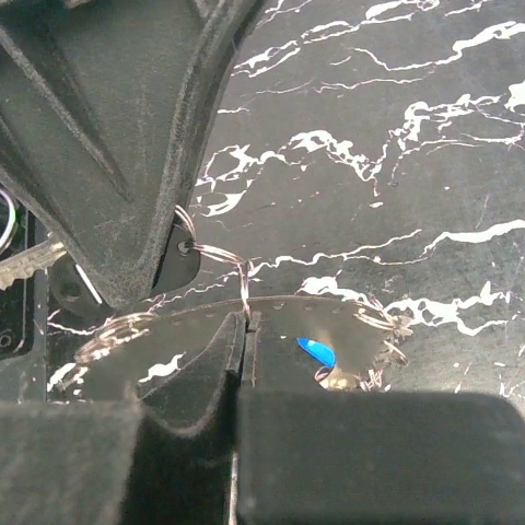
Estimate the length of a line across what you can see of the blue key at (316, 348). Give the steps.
True size ≈ 2.4 cm
Edge pixels: (302, 338), (335, 363)
Size in pixels = √((335 − 302)² + (363 − 338)²) = 41 px
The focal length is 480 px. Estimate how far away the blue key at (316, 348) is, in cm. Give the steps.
Depth = focal length × true size / size in pixels = 480 × 2.4 / 41 = 28.1 cm
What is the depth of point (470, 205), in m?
0.287
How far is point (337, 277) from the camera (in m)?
0.288
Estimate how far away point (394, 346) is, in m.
0.266
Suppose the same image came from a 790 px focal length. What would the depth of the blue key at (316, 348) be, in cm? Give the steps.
Depth = focal length × true size / size in pixels = 790 × 2.4 / 41 = 46.2 cm
